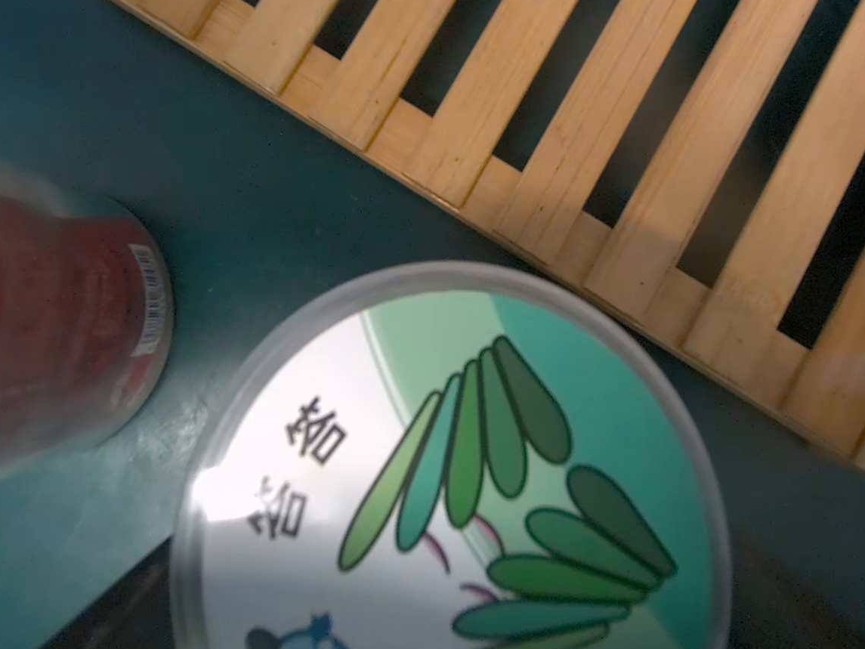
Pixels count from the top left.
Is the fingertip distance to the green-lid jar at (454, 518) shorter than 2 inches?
yes

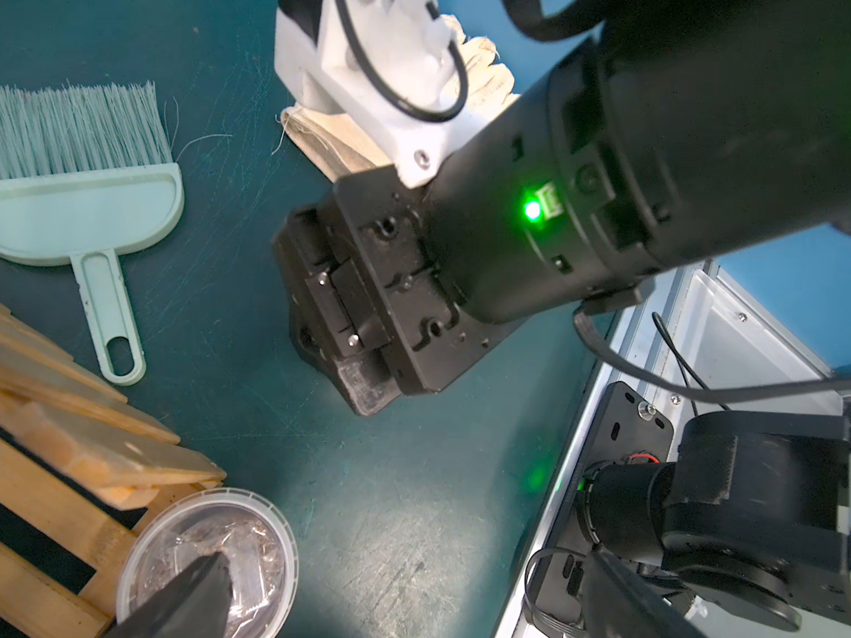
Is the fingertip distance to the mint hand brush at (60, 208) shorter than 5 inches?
no

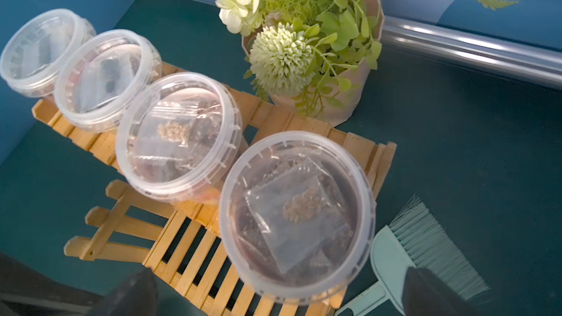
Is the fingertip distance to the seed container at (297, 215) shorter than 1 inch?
no

